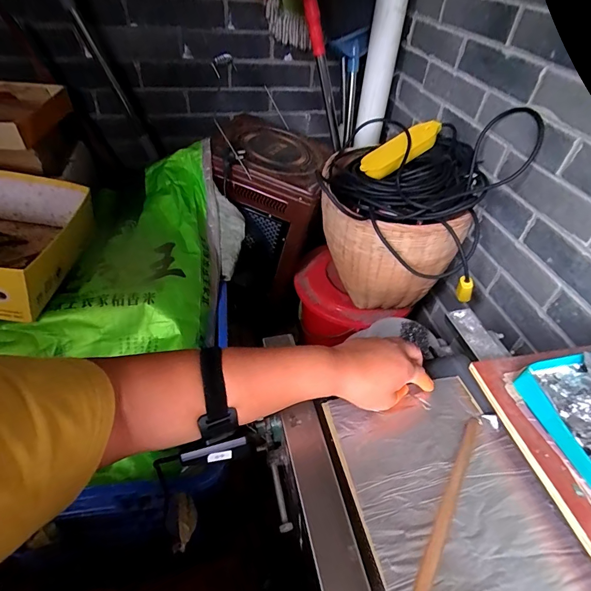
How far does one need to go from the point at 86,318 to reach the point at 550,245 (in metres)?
0.79

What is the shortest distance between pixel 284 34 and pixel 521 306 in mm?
801

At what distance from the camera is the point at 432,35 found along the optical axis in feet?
2.68

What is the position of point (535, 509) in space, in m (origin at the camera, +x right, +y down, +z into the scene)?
(0.241, 0.214, 0.375)

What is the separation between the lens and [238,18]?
0.80 metres

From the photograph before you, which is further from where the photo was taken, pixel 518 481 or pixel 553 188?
pixel 553 188

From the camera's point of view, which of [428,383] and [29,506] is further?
[428,383]

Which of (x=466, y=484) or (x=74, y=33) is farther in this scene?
(x=74, y=33)

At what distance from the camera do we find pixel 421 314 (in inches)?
39.89

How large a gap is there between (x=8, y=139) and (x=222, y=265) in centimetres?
44.5

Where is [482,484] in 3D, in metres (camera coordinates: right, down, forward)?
(0.194, 0.195, 0.387)

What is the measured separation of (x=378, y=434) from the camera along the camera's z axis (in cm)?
42.3

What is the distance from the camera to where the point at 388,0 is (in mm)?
823

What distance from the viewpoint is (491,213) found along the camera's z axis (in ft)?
2.44

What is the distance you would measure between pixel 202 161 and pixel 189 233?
0.18m

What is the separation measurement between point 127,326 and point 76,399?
41.3cm

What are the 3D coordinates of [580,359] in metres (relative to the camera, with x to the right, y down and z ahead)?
(0.337, 0.076, 0.442)

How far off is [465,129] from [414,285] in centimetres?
33.4

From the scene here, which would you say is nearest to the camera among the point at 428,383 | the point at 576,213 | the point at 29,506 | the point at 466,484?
the point at 29,506

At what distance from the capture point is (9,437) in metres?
0.21

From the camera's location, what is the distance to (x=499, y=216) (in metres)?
0.73

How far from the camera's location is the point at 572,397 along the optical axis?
1.359 ft

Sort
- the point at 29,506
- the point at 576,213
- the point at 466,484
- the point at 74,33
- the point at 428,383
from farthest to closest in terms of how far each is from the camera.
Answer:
the point at 74,33 > the point at 576,213 > the point at 428,383 > the point at 466,484 > the point at 29,506
